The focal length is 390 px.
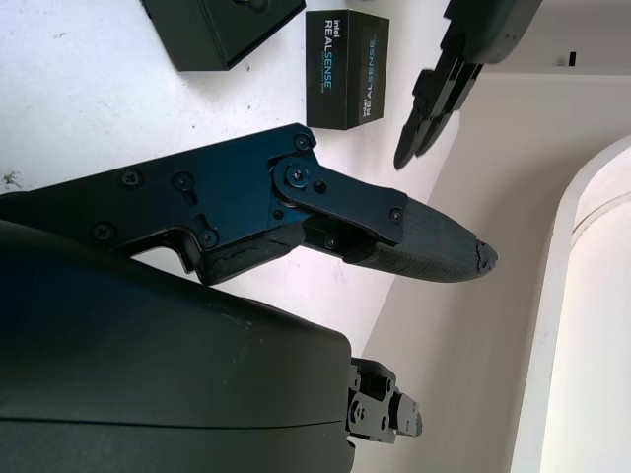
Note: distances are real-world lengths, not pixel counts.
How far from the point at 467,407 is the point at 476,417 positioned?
2.4cm

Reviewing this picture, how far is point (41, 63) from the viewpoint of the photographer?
161 millimetres

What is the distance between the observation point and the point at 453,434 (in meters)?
0.795

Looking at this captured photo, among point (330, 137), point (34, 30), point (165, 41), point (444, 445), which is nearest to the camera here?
point (34, 30)

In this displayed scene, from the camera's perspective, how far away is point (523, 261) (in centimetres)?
97.7

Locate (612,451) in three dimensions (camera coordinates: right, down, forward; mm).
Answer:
(528, 393, 704)

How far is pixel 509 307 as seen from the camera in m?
0.920

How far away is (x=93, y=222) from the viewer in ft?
0.229

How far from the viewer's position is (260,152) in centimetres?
8.7

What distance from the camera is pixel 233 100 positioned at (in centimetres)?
26.2

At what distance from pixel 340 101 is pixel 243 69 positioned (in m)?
0.092

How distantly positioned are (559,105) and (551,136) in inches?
5.13

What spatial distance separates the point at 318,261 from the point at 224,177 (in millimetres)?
357

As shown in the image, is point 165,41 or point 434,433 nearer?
point 165,41

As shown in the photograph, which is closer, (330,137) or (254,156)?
(254,156)

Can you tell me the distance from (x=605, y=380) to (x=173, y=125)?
0.919 metres

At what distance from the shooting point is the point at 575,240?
37.18 inches

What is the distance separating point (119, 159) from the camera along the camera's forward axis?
0.202 meters

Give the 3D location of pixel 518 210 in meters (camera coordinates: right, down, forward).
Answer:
(0.533, -0.074, 1.059)

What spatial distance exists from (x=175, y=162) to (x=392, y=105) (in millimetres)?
488

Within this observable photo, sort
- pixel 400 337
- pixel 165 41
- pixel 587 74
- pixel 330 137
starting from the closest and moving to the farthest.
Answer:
pixel 165 41 < pixel 330 137 < pixel 400 337 < pixel 587 74

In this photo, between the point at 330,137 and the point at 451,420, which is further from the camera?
the point at 451,420

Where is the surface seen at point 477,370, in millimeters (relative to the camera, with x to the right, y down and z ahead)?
(341, 295, 856)
